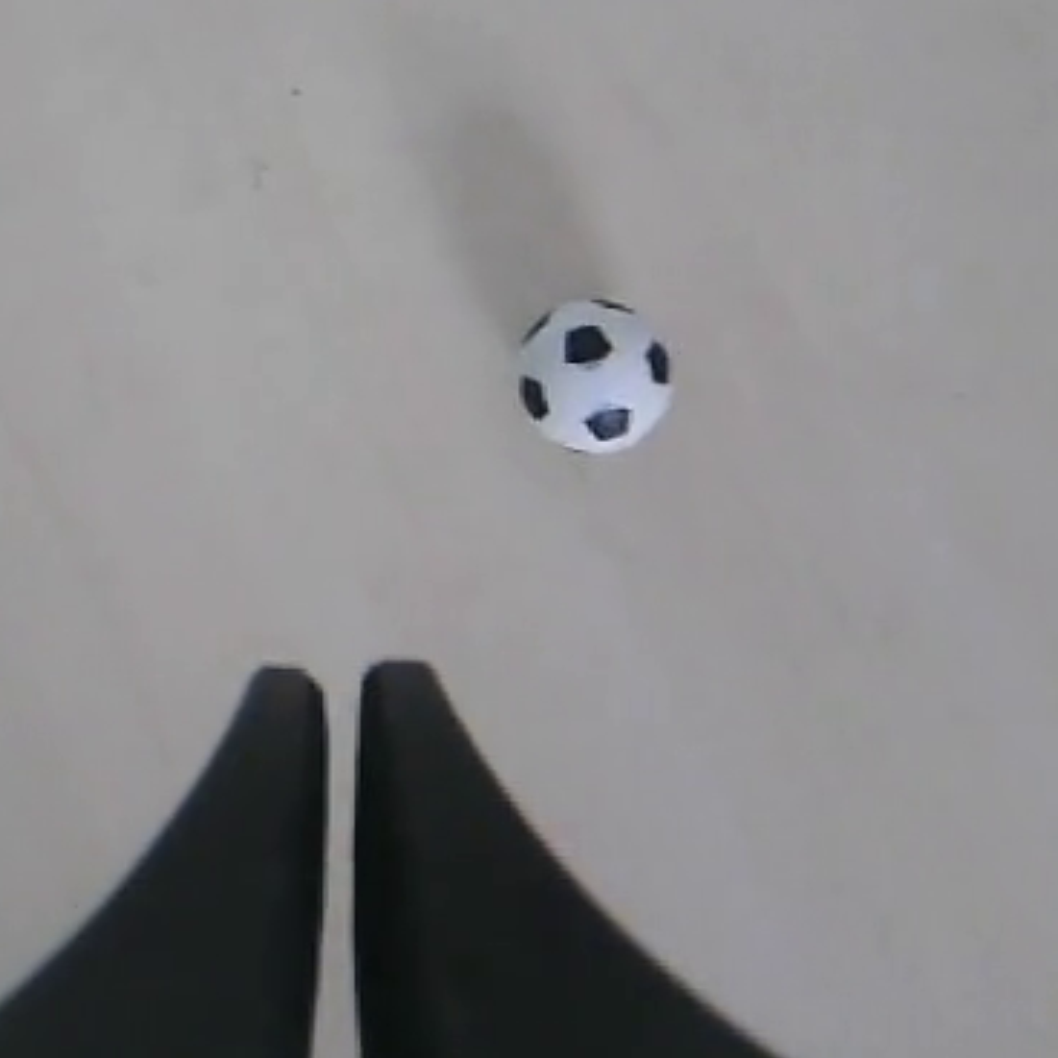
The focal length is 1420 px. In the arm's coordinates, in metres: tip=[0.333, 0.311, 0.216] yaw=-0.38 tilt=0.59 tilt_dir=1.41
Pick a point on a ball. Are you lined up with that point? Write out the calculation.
Ball: pixel (595, 361)
Going straight down, the gripper lands at: (460, 720)
Offset right in the image ≈ 0.031 m
Offset up in the image ≈ 0.076 m
Image right, in the arm's axes = (cos(yaw), sin(yaw)) = (cos(-0.38), sin(-0.38)) = (0.929, -0.371)
Image up, in the arm's axes = (-sin(yaw), cos(yaw)) = (0.371, 0.929)
Move = offset right · image right + offset up · image up = 0.031 · (0.929, -0.371) + 0.076 · (0.371, 0.929) = (0.057, 0.059) m
Goal = tip + move = (0.333, 0.311) + (0.057, 0.059) = (0.390, 0.370) m
Length of the move = √(0.057² + 0.059²) = 0.082 m
Lined up (within 0.02 m)? 0.082 ≥ 0.02, so no
